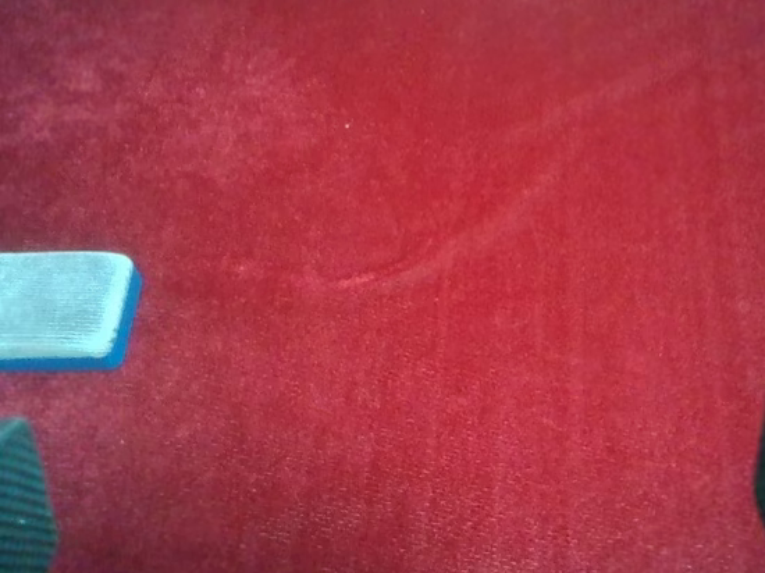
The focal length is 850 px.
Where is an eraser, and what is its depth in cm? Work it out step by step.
Position in the image: (63, 310)
Edges: (70, 252), (70, 370)
Size in the image = 370 - 252 = 118 px
True size ≈ 5.7 cm
Distance = focal length * true size / size in the image = 850 * 5.7 / 118 = 41.1 cm
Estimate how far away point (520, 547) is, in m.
0.349
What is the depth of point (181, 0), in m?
0.548
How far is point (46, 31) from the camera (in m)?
0.540
